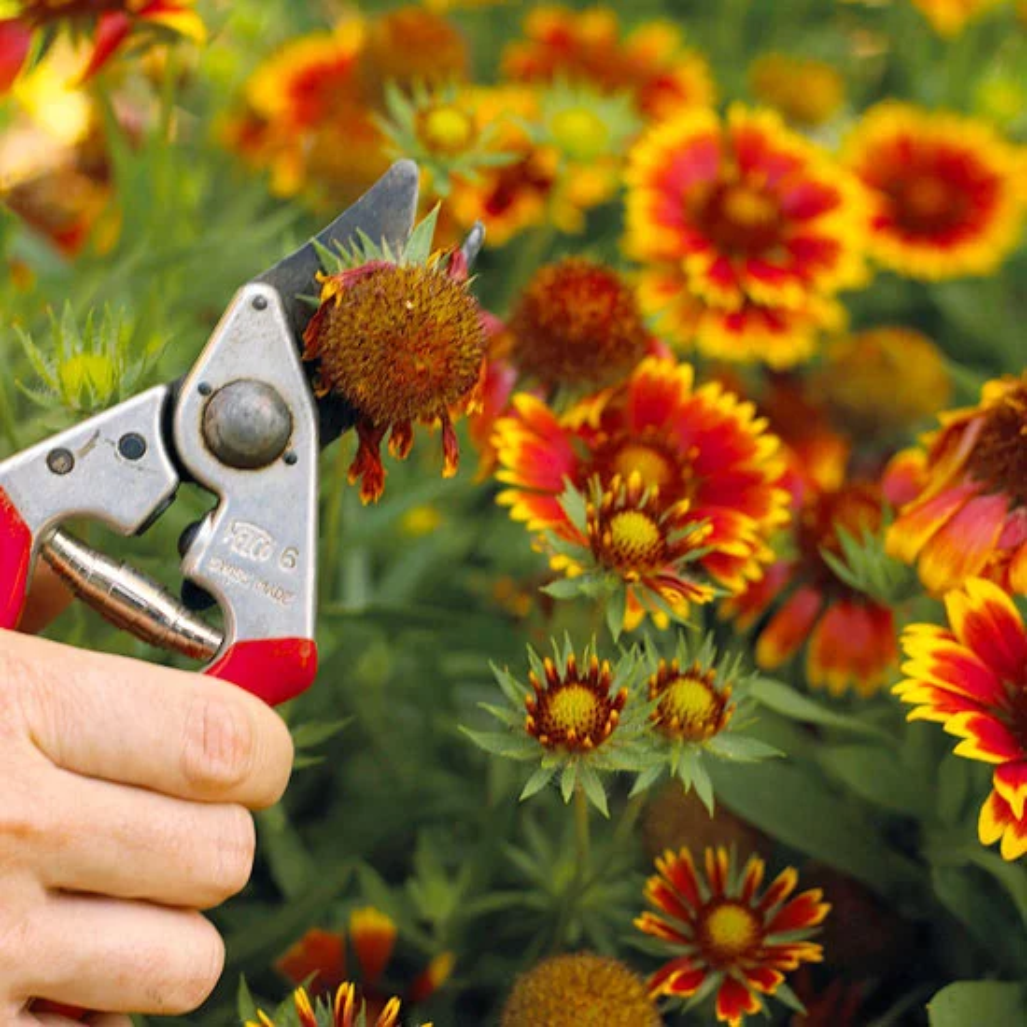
How wide is the shear pivot bolt, for grasping purposes in centimeters? Answer in JSON.
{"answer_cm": 1.5}

what is distance of the red and yellow flower at (811, 579) to the camera
(Unit: centimeters) Answer in JSON.
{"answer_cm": 47.6}

Looking at the picture, what's the actual width of the spent flower head at (396, 346) in centimeters? Answer in JSON.
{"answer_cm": 2.9}

In the real world which is larger: the red and yellow flower at (811, 579) or the spent flower head at (396, 346)? Answer in JSON.
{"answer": "red and yellow flower"}

Is the green leaf at (813, 820) nearer to the camera than the curved cutting blade, or the other way round? Answer in JSON.
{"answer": "curved cutting blade"}

